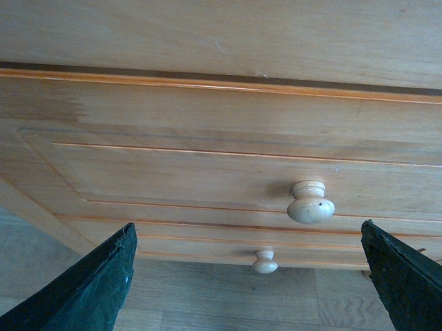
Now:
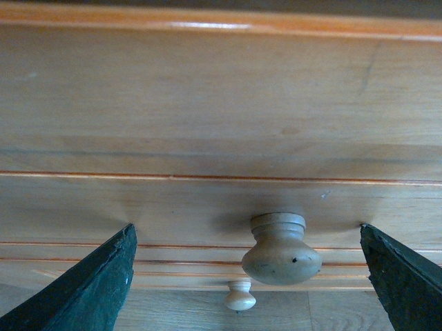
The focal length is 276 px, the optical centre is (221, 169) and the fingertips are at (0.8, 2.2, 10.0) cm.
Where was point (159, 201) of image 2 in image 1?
[243, 169]
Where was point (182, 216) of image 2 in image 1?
[251, 182]
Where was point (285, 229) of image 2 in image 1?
[313, 190]
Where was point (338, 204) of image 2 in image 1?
[344, 175]
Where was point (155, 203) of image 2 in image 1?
[240, 171]
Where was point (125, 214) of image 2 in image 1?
[218, 179]
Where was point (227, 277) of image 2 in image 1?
[257, 245]
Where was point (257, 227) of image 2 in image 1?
[296, 189]
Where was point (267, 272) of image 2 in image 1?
[304, 211]
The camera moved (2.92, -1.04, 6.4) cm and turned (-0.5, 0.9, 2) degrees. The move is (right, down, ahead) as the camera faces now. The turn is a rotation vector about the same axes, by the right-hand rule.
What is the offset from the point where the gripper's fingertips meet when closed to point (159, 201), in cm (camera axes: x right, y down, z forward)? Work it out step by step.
In image 1: (243, 169)
Lens distortion: small
With the camera's turn undone = (243, 169) rotated by (0.5, -0.9, -2) degrees = (239, 166)
Parallax in x = 239 − 159 = 80 px
Pixels from centre = 239 − 221 = 18 px
Depth = (focal length × move right − pixels from centre × move ahead) / parallax = (276 × 2.92 − 18 × 6.4) / 80 = (805.92 − 115.2) / 80 = 690.72 / 80 = 8.6 cm
Right of the camera = (x − centre x) × depth / focal length = (159 − 221) × 8.6 / 276 = -1.9 cm
Down from the camera = (y − centre y) × depth / focal length = (201 − 169) × 8.6 / 276 = 1.0 cm
Offset = (right, down, depth) − fingertips = (-1.9, 1.0, 8.6) − (0.8, 2.2, 10.0) = (-2.7, -1.2, -1.4) cm
Would closing now pinch that exact spot? maybe
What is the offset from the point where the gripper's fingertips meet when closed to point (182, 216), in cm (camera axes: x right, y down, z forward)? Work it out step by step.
In image 1: (251, 182)
Lens distortion: small
With the camera's turn undone = (251, 182) rotated by (0.5, -0.9, -2) degrees = (247, 179)
Parallax in x = 247 − 182 = 65 px
Pixels from centre = 247 − 221 = 26 px
Depth = (focal length × move right − pixels from centre × move ahead) / parallax = (276 × 2.92 − 26 × 6.4) / 65 = (805.92 − 166.4) / 65 = 639.52 / 65 = 9.8 cm
Right of the camera = (x − centre x) × depth / focal length = (182 − 221) × 9.8 / 276 = -1.4 cm
Down from the camera = (y − centre y) × depth / focal length = (216 − 169) × 9.8 / 276 = 1.7 cm
Offset = (right, down, depth) − fingertips = (-1.4, 1.7, 9.8) − (0.8, 2.2, 10.0) = (-2.2, -0.5, -0.2) cm
Would closing now pinch that exact spot? maybe
